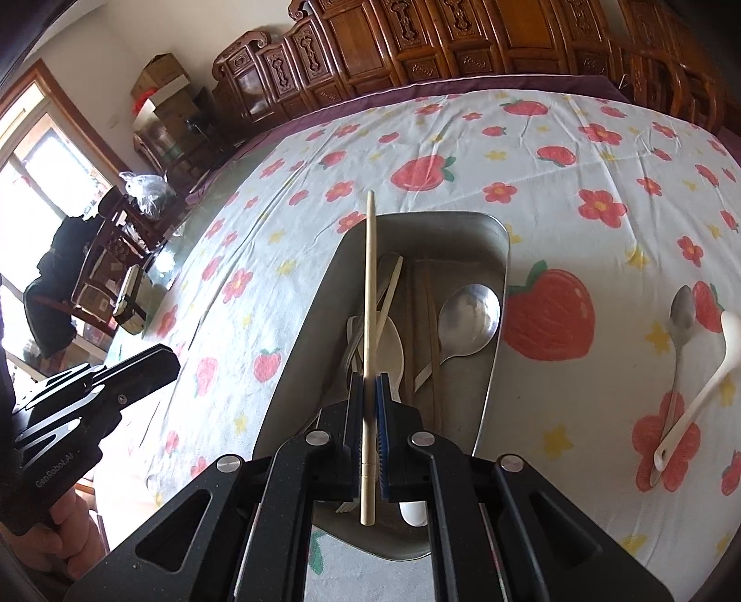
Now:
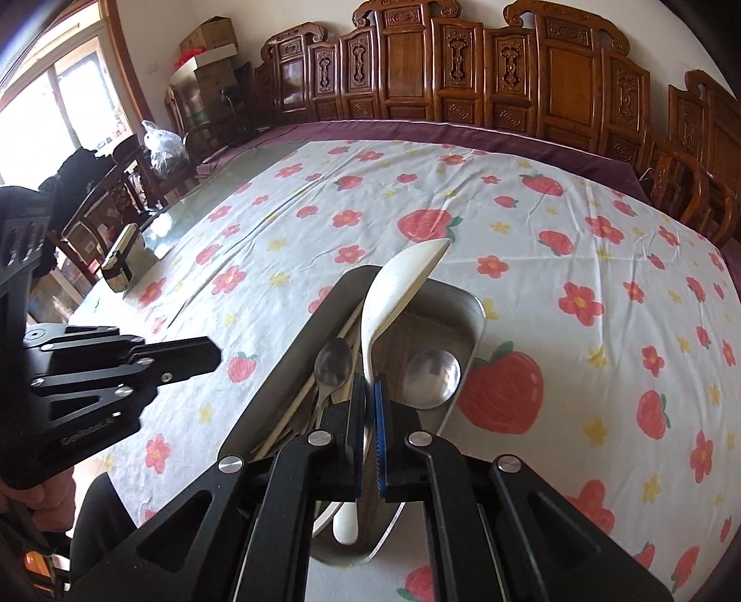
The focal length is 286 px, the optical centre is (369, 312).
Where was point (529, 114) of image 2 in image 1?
[491, 53]
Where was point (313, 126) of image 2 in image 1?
[286, 126]
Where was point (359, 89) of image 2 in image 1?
[319, 78]
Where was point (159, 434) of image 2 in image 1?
[200, 457]
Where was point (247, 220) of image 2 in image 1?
[242, 225]
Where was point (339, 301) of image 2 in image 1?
[349, 267]
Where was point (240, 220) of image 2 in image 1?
[235, 227]
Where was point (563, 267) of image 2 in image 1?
[572, 176]
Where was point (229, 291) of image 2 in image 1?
[239, 295]
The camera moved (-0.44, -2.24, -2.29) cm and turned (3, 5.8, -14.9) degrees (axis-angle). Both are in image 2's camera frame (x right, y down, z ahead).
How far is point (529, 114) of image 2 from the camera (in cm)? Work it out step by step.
Match in image 1: (491, 53)
Lens distortion: too large to triangulate
Depth ≈ 77.4 cm
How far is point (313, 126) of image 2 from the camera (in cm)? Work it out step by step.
Match in image 1: (286, 126)
Lens distortion: too large to triangulate
Depth ≈ 121.1 cm
